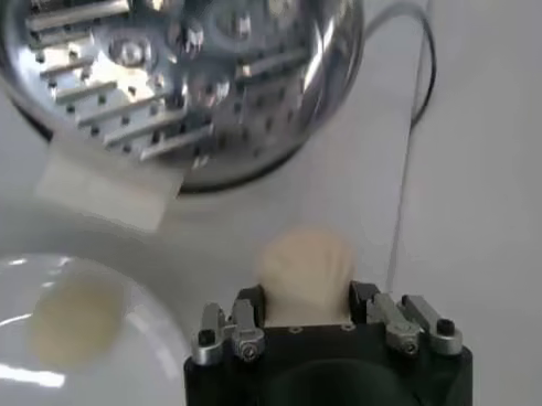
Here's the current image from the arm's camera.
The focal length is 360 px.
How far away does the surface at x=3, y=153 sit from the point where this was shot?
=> The surface at x=3, y=153 appears at a camera distance of 404mm.
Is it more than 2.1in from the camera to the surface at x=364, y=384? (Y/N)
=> Y
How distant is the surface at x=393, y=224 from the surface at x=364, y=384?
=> The distance of the surface at x=364, y=384 from the surface at x=393, y=224 is about 450mm.
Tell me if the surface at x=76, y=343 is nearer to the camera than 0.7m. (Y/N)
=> Y
